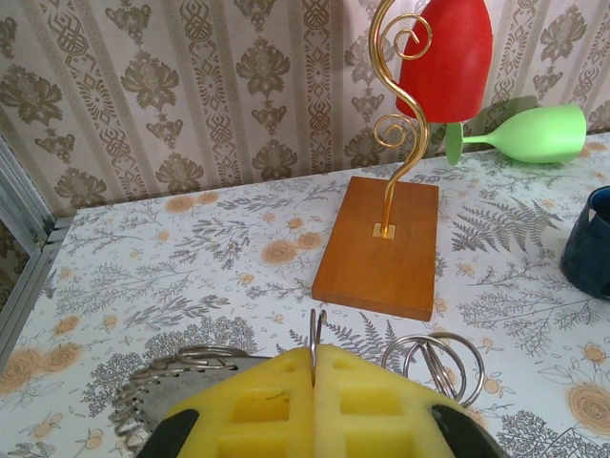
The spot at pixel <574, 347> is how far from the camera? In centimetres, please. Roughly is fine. 33
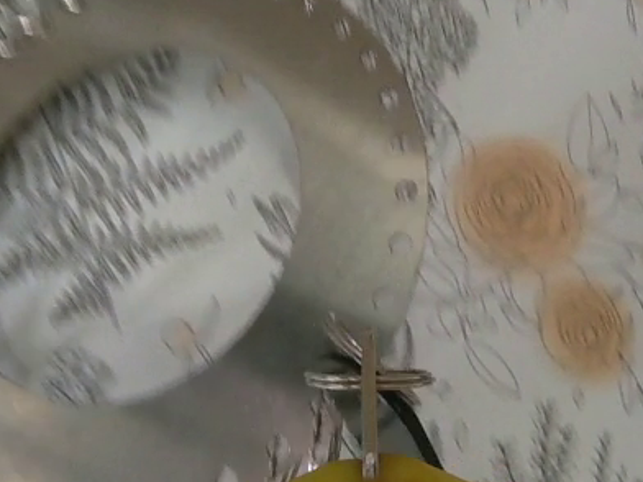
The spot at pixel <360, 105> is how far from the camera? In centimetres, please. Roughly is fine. 18
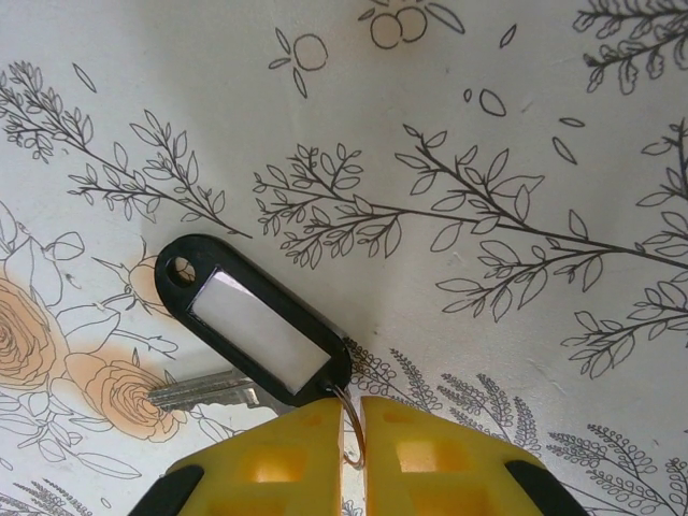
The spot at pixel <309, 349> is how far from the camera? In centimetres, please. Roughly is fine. 9
